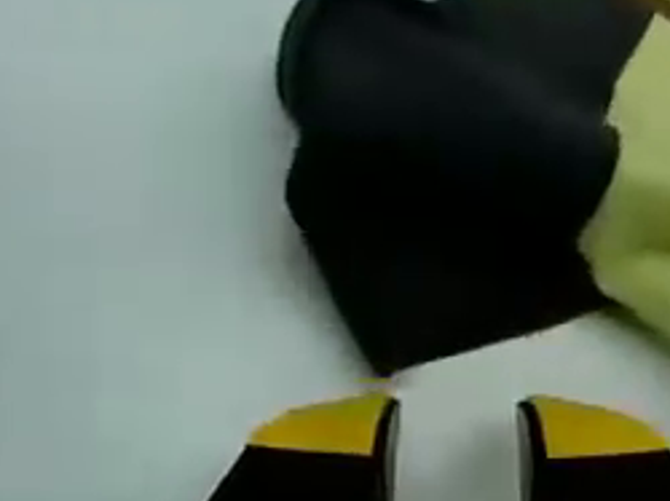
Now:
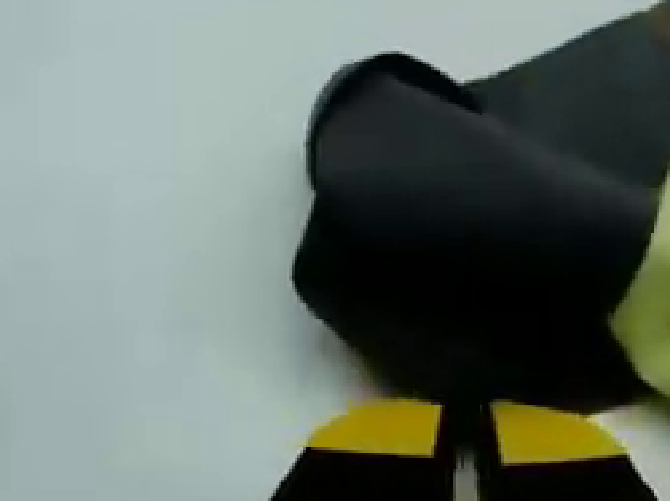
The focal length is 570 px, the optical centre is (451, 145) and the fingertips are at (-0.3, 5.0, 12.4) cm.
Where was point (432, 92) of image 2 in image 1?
[413, 16]
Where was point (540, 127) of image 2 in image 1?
[506, 54]
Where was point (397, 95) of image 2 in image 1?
[379, 17]
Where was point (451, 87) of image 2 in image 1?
[429, 12]
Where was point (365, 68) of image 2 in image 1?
out of view
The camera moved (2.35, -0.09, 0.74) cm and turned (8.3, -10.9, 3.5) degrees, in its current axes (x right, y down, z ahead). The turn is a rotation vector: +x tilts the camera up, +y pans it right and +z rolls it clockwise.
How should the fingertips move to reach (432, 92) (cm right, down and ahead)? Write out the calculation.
In image 1: (413, 16)
Lens distortion: small
With the camera's turn undone = (413, 16) rotated by (-8.3, 10.9, -3.5) degrees = (516, 100)
Shift in x = 516 − 432 = 84 px
Pixels from centre = 516 − 451 = 65 px
Depth = (focal length × move right − pixels from centre × move ahead) / shift = (570 × 2.35 − 65 × 0.74) / 84 = (1339.5 − 48.1) / 84 = 1291.4 / 84 = 15.4 cm
Right of the camera = (x − centre x) × depth / focal length = (432 − 451) × 15.4 / 570 = -0.5 cm
Down from the camera = (y − centre y) × depth / focal length = (92 − 145) × 15.4 / 570 = -1.4 cm
Offset = (right, down, depth) − fingertips = (-0.5, -1.4, 15.4) − (-0.3, 5.0, 12.4) = (-0.2, -6.4, 3.0) cm
If I closed now, would that point be between the fingertips? no
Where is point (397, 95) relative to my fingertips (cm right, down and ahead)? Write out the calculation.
In image 1: (379, 17)
Lens distortion: small
With the camera's turn undone = (379, 17) rotated by (-8.3, 10.9, -3.5) degrees = (483, 104)
Shift in x = 483 − 397 = 86 px
Pixels from centre = 483 − 451 = 32 px
Depth = (focal length × move right − pixels from centre × move ahead) / shift = (570 × 2.35 − 32 × 0.74) / 86 = (1339.5 − 23.68) / 86 = 1315.82 / 86 = 15.3 cm
Right of the camera = (x − centre x) × depth / focal length = (397 − 451) × 15.3 / 570 = -1.4 cm
Down from the camera = (y − centre y) × depth / focal length = (95 − 145) × 15.3 / 570 = -1.3 cm
Offset = (right, down, depth) − fingertips = (-1.4, -1.3, 15.3) − (-0.3, 5.0, 12.4) = (-1.1, -6.3, 2.9) cm
If I closed now, would that point be between the fingertips? no
